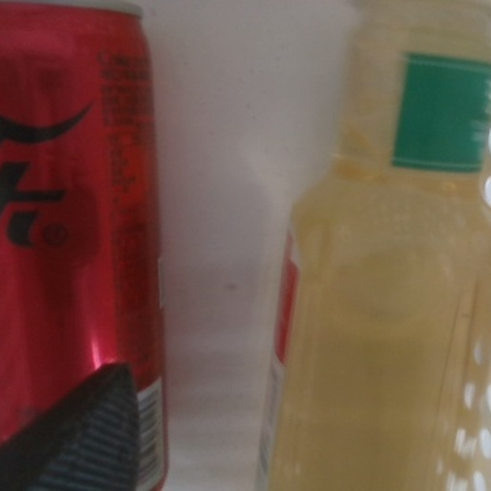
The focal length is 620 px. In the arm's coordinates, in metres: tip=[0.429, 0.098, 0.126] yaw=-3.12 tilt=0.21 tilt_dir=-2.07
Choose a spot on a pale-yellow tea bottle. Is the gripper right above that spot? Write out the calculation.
Pale-yellow tea bottle: pixel (383, 314)
Going straight down, the gripper lands at: (311, 344)
Gap right in the picture ~ 0.017 m
Gap up in the picture ~ 0.008 m
Picture right, in the arm's axes = (cos(yaw), sin(yaw)) = (cos(-3.12), sin(-3.12)) = (-1.000, -0.022)
Picture up, in the arm's axes = (-sin(yaw), cos(yaw)) = (0.022, -1.000)
Move = gap right * picture right + gap up * picture up = 0.017 * (-1.000, -0.022) + 0.008 * (0.022, -1.000) = (-0.017, -0.008) m
Goal = tip + move = (0.429, 0.098) + (-0.017, -0.008) = (0.412, 0.090) m
Distance to move = sqrt((-0.017)**2 + (-0.008)**2) = 0.019 m
Lined up (within 0.02 m)? 0.019 < 0.02, so yes
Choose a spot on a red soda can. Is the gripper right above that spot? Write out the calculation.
Red soda can: pixel (37, 218)
Going straight down, the gripper lands at: (311, 344)
Gap right in the picture ~ -0.063 m
Gap up in the picture ~ 0.034 m
Picture right, in the arm's axes = (cos(yaw), sin(yaw)) = (cos(-3.12), sin(-3.12)) = (-1.000, -0.022)
Picture up, in the arm's axes = (-sin(yaw), cos(yaw)) = (0.022, -1.000)
Move = gap right * picture right + gap up * picture up = -0.063 * (-1.000, -0.022) + 0.034 * (0.022, -1.000) = (0.064, -0.033) m
Goal = tip + move = (0.429, 0.098) + (0.064, -0.033) = (0.493, 0.065) m
Distance to move = sqrt(0.064**2 + (-0.033)**2) = 0.072 m
Lined up (within 0.02 m)? 0.072 >= 0.02, so no
